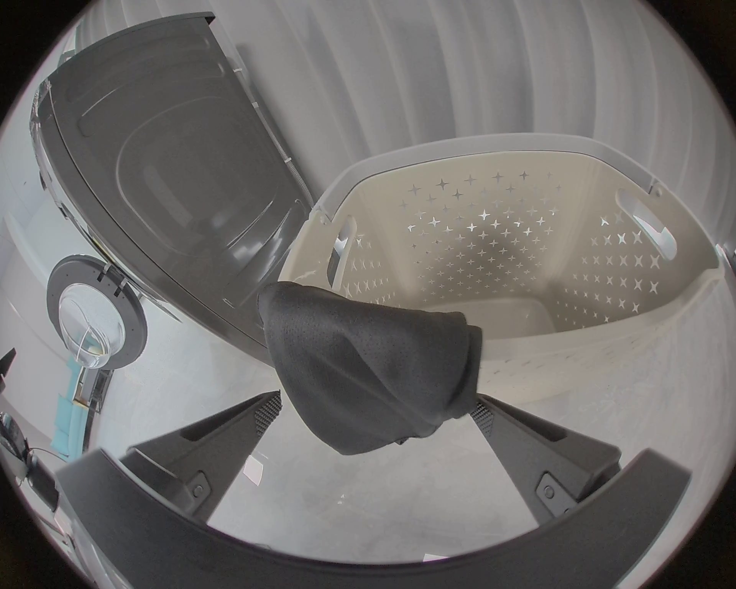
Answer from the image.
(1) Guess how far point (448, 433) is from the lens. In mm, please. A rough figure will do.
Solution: about 302 mm
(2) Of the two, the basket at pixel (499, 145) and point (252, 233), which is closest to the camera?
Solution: the basket at pixel (499, 145)
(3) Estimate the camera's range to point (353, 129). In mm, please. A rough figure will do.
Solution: about 445 mm
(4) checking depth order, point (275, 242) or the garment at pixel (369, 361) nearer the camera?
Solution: the garment at pixel (369, 361)
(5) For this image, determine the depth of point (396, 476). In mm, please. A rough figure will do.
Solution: about 281 mm
